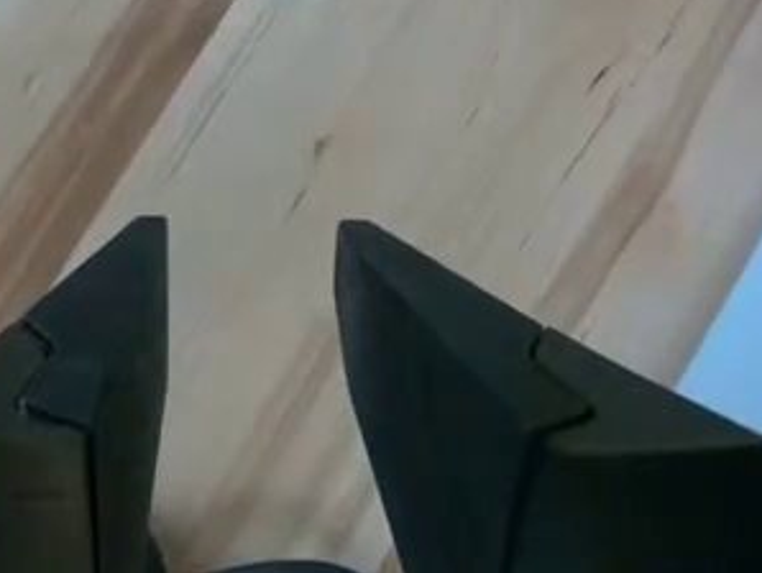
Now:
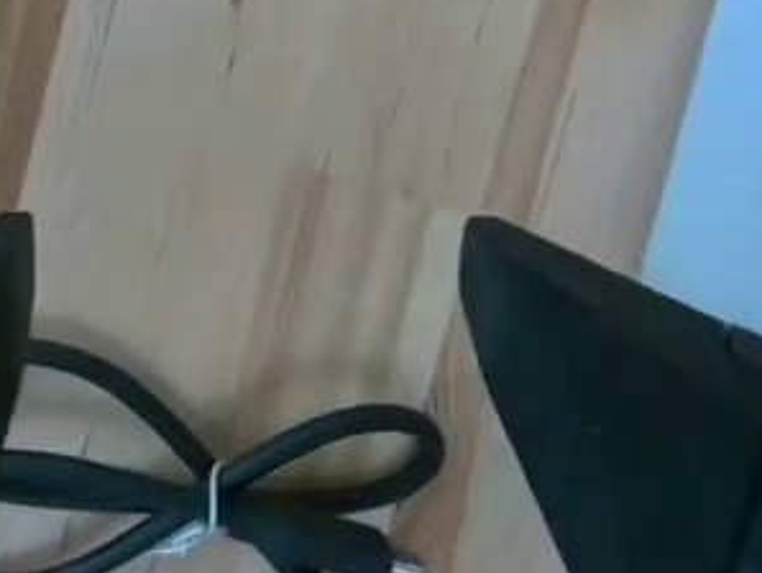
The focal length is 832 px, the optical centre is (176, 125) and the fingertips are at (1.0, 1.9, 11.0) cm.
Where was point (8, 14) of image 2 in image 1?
[112, 92]
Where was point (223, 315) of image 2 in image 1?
[214, 435]
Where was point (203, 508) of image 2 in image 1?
out of view
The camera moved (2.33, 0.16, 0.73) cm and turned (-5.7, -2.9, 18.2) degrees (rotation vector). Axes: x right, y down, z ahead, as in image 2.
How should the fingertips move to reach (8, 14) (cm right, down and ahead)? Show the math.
Match in image 1: (112, 92)
Lens distortion: small
Without the rotation = (112, 92) rotated by (5.7, 2.9, -18.2) degrees = (133, 25)
Shift in x = 133 − 8 = 125 px
Pixels from centre = 133 − 176 = -43 px
Depth = (focal length × move right − pixels from centre × move ahead) / shift = (832 × 2.33 − (-43) × 0.73) / 125 = (1938.56 − (-31.39)) / 125 = 1969.95 / 125 = 15.8 cm
Right of the camera = (x − centre x) × depth / focal length = (8 − 176) × 15.8 / 832 = -3.2 cm
Down from the camera = (y − centre y) × depth / focal length = (14 − 125) × 15.8 / 832 = -2.1 cm
From the fingertips = (right, down, depth) − fingertips = (-3.2, -2.1, 15.8) − (1.0, 1.9, 11.0) = (-4.2, -4.0, 4.8) cm
Between the fingers? no
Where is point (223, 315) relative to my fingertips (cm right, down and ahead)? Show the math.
Match in image 1: (214, 435)
Lens distortion: small
Without the rotation = (214, 435) rotated by (5.7, 2.9, -18.2) degrees = (334, 314)
Shift in x = 334 − 223 = 111 px
Pixels from centre = 334 − 176 = 158 px
Depth = (focal length × move right − pixels from centre × move ahead) / shift = (832 × 2.33 − 158 × 0.73) / 111 = (1938.56 − 115.34) / 111 = 1823.22 / 111 = 16.4 cm
Right of the camera = (x − centre x) × depth / focal length = (223 − 176) × 16.4 / 832 = 0.9 cm
Down from the camera = (y − centre y) × depth / focal length = (315 − 125) × 16.4 / 832 = 3.7 cm
From the fingertips = (right, down, depth) − fingertips = (0.9, 3.7, 16.4) − (1.0, 1.9, 11.0) = (-0.1, 1.8, 5.4) cm
Between the fingers? no
